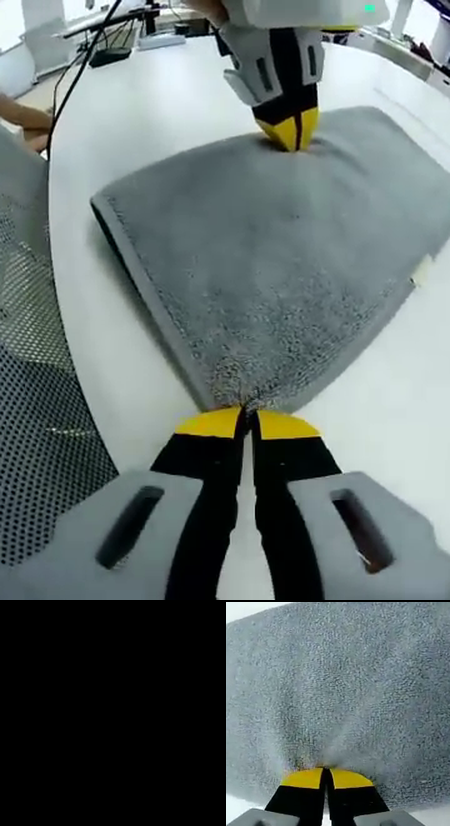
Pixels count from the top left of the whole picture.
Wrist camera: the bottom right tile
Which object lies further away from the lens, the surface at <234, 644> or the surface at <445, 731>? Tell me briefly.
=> Looks like the surface at <234, 644>.
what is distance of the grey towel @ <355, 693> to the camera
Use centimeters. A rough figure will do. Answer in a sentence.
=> Its depth is about 12 cm.
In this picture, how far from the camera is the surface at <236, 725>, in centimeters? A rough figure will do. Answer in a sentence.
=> The depth is 14 cm.
